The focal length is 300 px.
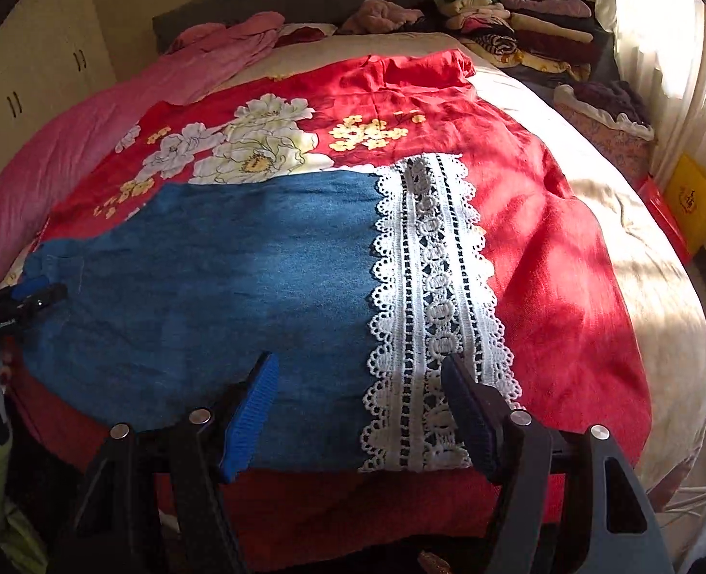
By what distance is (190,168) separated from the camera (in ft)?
1.030

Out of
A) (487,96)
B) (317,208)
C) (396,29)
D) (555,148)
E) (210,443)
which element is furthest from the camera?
(396,29)

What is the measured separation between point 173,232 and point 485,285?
0.249 metres

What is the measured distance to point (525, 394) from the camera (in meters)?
0.119

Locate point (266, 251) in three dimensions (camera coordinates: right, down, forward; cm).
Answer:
(-6.0, -2.5, 20.0)

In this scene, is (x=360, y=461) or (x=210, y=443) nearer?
(x=210, y=443)

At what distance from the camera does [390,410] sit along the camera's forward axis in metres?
0.121

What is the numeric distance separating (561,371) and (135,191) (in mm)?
490

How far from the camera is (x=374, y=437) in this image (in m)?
0.116

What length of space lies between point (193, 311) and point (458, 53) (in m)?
0.553

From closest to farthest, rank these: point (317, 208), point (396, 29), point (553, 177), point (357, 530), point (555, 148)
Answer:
point (357, 530), point (317, 208), point (553, 177), point (555, 148), point (396, 29)

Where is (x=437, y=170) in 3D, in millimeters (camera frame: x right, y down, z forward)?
(59, -82, 191)

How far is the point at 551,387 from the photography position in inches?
4.74

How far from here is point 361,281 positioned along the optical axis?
0.558ft

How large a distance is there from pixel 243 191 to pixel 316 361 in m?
0.174

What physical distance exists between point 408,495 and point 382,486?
1.3cm

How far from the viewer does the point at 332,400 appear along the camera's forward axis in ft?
0.444

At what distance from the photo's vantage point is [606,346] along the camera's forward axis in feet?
0.452

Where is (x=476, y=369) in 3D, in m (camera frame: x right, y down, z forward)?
(0.054, 0.037, 0.120)

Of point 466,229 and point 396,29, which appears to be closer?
point 466,229

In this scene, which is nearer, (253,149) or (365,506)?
(365,506)

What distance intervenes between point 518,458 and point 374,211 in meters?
0.179

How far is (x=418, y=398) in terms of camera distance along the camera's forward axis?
12.0cm
